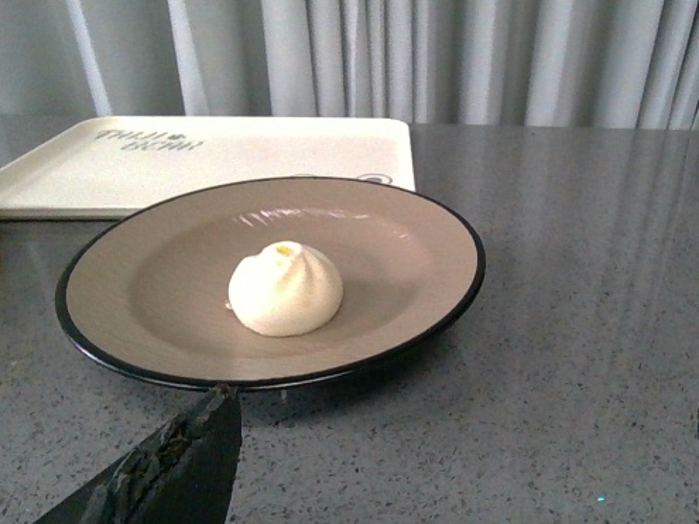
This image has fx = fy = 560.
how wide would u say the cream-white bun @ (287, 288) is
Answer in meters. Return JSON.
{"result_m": 0.06}
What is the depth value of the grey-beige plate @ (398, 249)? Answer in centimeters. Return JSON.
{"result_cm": 35}
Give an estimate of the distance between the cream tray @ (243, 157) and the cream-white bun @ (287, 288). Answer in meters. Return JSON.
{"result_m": 0.37}
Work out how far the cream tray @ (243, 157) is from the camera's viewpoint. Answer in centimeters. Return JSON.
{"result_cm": 59}
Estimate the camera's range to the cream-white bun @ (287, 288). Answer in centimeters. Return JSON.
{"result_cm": 27}
